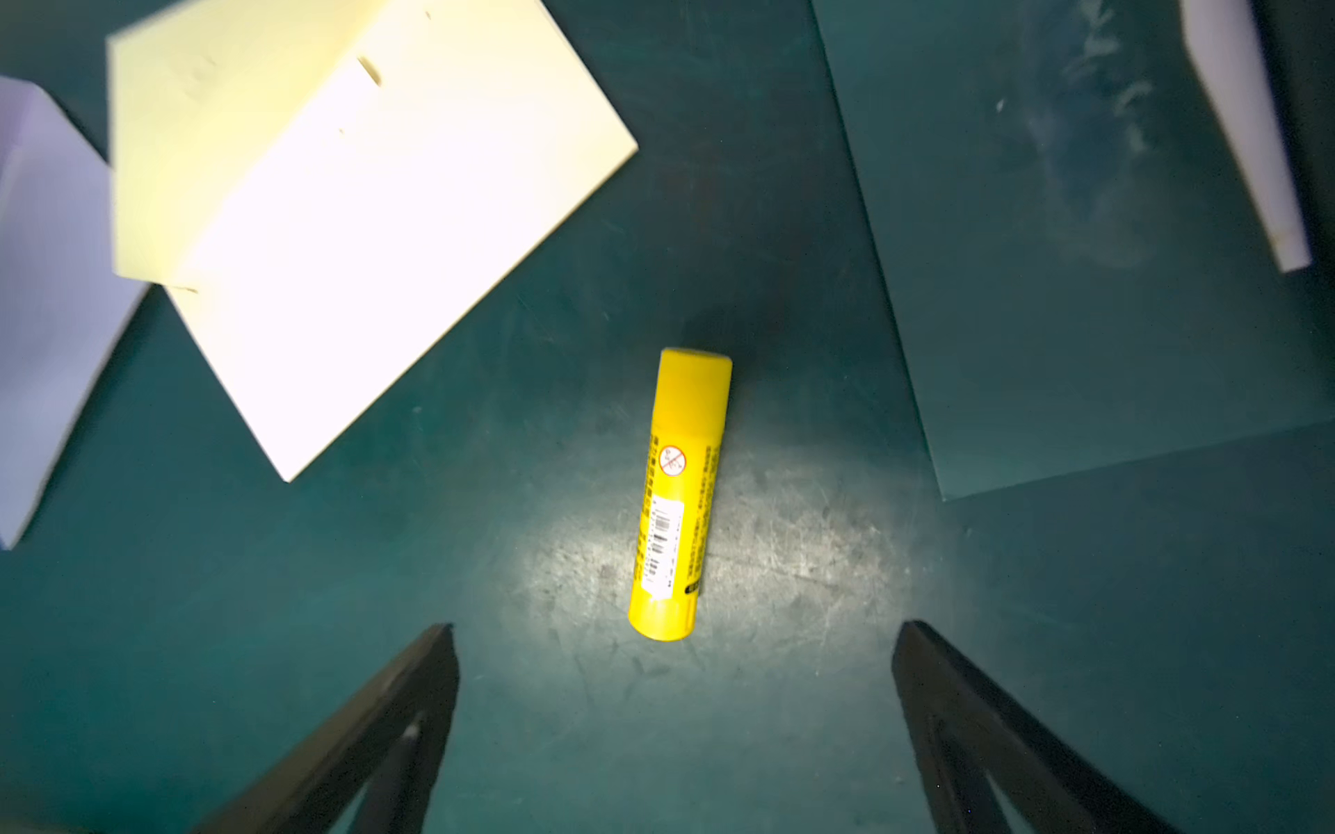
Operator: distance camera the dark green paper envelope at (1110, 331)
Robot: About 15.5cm.
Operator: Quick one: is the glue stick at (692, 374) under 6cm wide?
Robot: Yes.
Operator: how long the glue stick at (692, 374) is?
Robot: About 9.8cm.
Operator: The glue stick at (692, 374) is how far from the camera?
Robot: About 15.9cm.
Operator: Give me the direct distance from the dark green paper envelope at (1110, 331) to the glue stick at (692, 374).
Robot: About 13.9cm.
